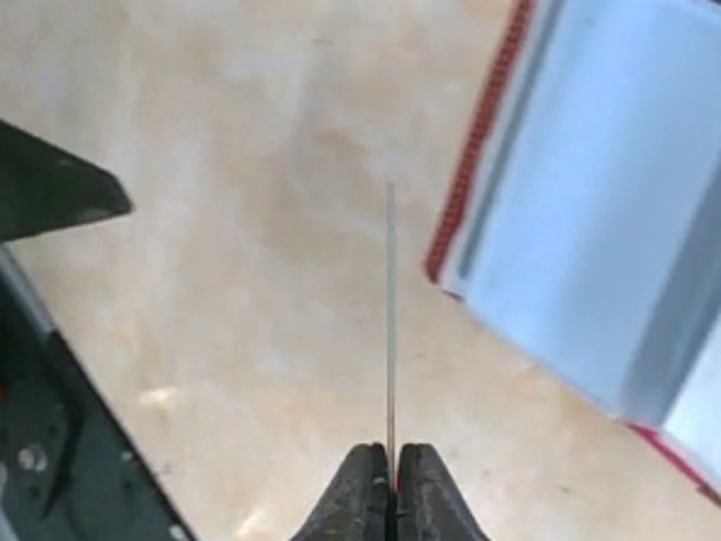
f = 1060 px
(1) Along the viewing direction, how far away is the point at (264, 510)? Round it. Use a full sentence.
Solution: Relative to the camera, the point at (264, 510) sits at a depth of 38 cm.
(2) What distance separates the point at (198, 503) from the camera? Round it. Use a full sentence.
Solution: Relative to the camera, the point at (198, 503) sits at a depth of 42 cm.
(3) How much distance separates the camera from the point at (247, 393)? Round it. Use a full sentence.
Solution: Along the camera's viewing axis, the point at (247, 393) is 39 cm out.
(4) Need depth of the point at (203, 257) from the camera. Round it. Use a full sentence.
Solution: Looking through the camera, the point at (203, 257) is about 40 cm away.
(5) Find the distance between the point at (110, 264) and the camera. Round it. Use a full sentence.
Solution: The camera's distance to the point at (110, 264) comes out to 46 cm.
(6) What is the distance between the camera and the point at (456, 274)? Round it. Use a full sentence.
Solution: The distance from the camera to the point at (456, 274) is 28 cm.
